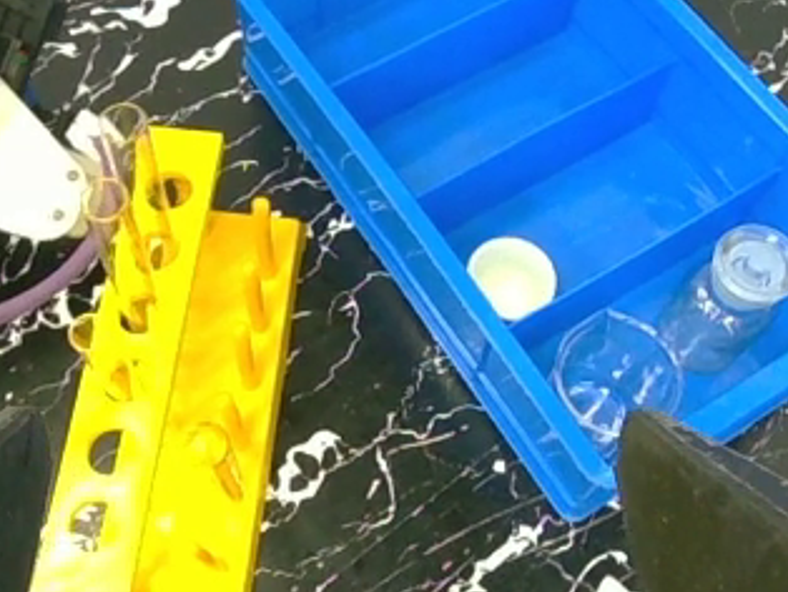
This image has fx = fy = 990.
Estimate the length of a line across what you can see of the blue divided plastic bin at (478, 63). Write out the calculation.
Real size ≈ 20.6 cm
Edges: (387, 264), (713, 34)
Apparent size = √((713 - 387)² + (264 - 34)²) = 399 px
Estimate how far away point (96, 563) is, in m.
0.392
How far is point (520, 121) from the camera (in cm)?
58.2
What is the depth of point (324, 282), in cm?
54.4
